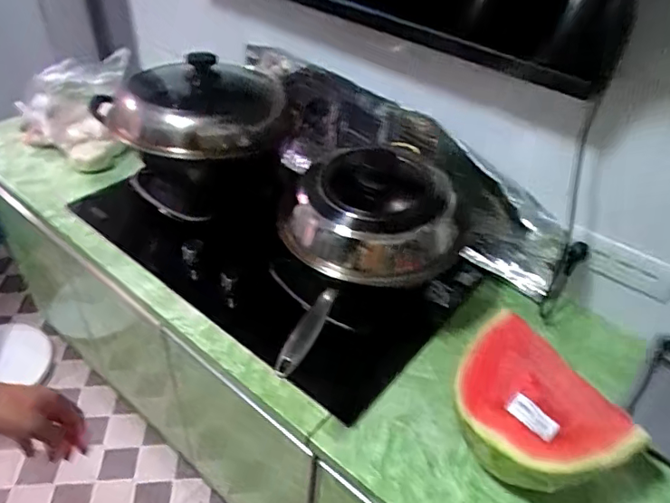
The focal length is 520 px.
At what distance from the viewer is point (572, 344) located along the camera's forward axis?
970 millimetres

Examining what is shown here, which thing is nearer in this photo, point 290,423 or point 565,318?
point 290,423

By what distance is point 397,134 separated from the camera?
1.070m

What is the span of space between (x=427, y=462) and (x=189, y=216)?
2.076 ft

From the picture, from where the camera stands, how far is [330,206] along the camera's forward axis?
0.808 metres

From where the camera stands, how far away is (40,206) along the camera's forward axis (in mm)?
1134

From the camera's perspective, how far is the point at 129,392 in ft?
5.200

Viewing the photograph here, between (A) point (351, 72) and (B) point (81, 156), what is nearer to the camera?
(A) point (351, 72)

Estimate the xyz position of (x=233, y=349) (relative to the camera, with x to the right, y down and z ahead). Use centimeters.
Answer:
(-17.0, 16.4, 86.8)

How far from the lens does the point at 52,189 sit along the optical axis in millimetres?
1235

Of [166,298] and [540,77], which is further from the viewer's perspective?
[166,298]

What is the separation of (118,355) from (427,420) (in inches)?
39.15

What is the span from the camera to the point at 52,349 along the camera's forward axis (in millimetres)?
1731

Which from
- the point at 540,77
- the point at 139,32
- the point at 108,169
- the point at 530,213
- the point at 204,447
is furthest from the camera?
the point at 139,32

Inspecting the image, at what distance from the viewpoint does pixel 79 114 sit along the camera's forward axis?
118.4cm

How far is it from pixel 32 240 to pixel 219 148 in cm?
76.8

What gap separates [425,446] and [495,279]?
387 millimetres

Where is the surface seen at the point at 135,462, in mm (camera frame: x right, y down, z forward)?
(-563, 596, 1469)

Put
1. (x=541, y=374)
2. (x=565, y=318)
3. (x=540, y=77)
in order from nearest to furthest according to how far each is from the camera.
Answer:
(x=541, y=374) → (x=540, y=77) → (x=565, y=318)

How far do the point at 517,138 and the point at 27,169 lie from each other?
111.7cm

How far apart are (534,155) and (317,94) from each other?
1.613 ft

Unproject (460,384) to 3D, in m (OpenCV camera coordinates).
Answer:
(0.173, 0.183, 0.719)

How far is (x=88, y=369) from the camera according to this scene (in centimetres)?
163.2
